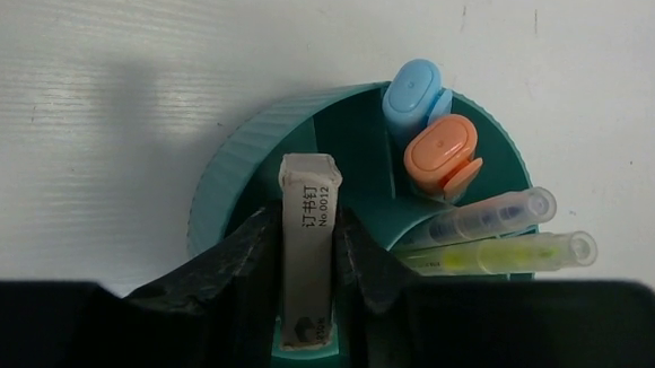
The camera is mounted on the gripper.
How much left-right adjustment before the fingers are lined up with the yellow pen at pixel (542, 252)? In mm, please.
right 76 mm
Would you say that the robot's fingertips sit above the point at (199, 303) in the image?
yes
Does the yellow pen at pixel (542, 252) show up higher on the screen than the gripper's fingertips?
no
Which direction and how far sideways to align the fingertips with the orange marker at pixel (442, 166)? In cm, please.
right 4.1 cm
